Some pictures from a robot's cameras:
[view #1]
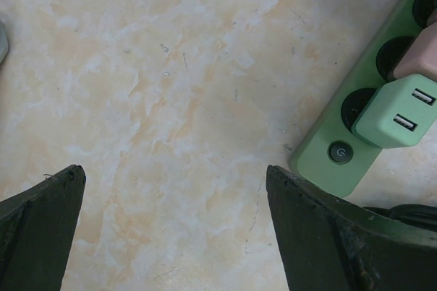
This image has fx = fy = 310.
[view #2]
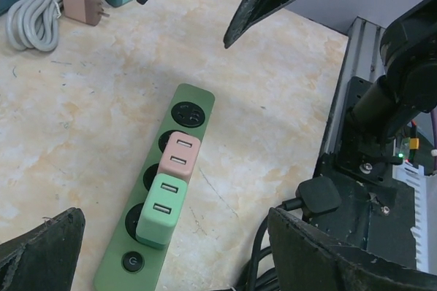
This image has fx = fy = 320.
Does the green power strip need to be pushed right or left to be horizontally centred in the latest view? Right.
